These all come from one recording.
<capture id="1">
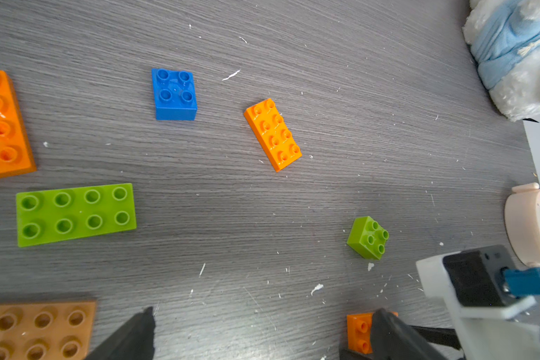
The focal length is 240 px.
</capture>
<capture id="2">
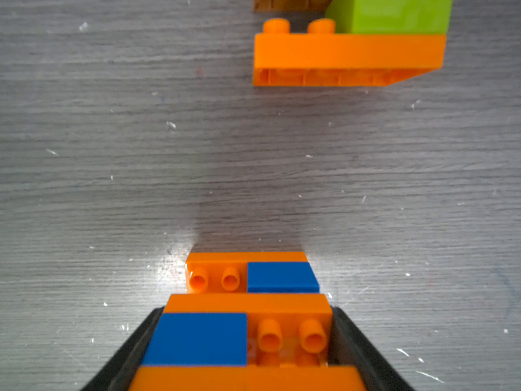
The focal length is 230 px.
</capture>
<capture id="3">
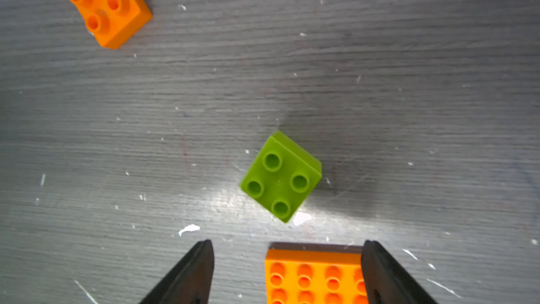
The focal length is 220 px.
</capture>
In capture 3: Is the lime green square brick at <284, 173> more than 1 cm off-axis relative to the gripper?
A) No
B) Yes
B

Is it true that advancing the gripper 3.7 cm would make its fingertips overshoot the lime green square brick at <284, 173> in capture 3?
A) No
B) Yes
B

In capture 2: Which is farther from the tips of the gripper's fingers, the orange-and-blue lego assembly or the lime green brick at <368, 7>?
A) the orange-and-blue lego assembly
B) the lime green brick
B

